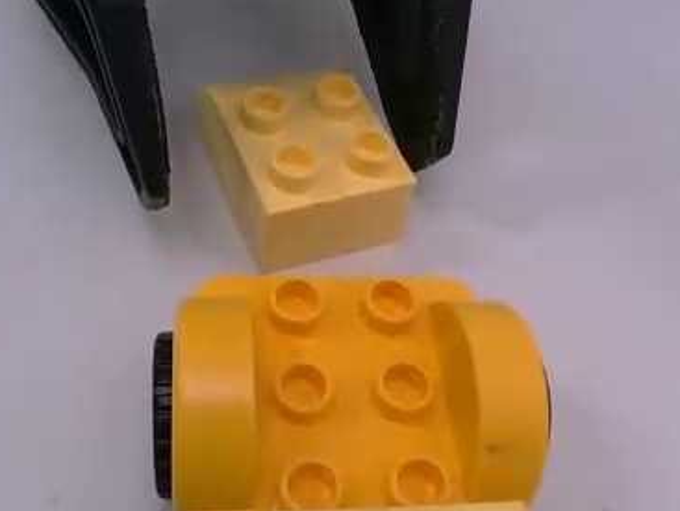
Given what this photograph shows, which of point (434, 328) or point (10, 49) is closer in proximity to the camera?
point (434, 328)

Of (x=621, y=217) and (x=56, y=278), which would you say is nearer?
(x=56, y=278)

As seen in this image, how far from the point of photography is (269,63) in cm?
19.5

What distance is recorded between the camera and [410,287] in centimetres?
12.7

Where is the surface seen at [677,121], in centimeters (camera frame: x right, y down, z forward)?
(9.2, -3.6, 20.7)

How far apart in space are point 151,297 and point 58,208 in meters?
0.031

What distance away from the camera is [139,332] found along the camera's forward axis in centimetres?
13.9

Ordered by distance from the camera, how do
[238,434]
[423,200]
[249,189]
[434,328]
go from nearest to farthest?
[238,434]
[434,328]
[249,189]
[423,200]

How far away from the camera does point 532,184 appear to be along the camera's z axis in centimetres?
18.2

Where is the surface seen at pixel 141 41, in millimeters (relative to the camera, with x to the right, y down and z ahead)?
(-34, -37, 127)

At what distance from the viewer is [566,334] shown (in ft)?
0.509

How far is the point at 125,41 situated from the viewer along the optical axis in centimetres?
12.7

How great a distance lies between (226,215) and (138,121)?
35mm

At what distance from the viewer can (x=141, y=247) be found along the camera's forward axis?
15.2 cm

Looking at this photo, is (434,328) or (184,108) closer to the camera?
(434,328)

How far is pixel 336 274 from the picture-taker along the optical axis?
0.155 m

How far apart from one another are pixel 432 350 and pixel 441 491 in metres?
0.025

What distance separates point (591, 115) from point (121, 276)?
0.132m

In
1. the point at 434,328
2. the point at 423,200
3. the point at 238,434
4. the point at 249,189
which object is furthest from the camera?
the point at 423,200

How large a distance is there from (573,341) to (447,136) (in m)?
0.051

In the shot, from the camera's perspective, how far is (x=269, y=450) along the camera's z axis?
106 millimetres

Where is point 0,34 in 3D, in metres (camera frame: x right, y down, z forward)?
(-0.086, -0.056, 0.186)

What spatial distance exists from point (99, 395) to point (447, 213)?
0.088 meters
